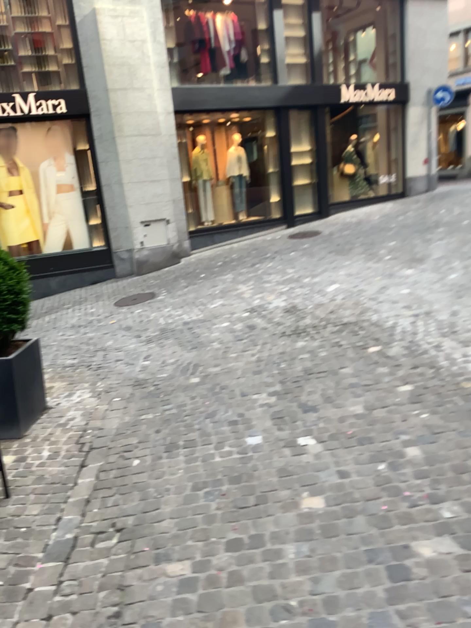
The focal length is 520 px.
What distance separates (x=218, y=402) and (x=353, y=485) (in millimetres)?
1498

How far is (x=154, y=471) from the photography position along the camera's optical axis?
9.95 ft

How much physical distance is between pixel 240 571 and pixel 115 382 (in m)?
2.80

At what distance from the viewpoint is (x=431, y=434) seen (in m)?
2.85

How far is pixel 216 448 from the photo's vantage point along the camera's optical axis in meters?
3.16

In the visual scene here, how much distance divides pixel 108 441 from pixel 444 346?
2645 mm

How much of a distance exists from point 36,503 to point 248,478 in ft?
3.85

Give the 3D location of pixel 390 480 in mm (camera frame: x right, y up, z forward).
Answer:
(754, -842, 2514)

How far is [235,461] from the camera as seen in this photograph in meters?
2.97

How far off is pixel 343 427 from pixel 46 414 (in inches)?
91.0

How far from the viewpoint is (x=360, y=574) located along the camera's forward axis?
1.98 metres

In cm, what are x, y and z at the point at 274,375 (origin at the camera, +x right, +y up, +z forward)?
(32, -54, 414)

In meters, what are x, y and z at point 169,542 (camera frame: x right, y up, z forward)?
(-0.30, -1.08, 2.38)

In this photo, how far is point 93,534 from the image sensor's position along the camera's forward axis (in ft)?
8.31

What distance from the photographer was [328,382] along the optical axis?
3.81m

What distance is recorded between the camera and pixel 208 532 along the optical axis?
238cm

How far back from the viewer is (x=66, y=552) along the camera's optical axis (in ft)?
8.00

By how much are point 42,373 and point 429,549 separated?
383 cm
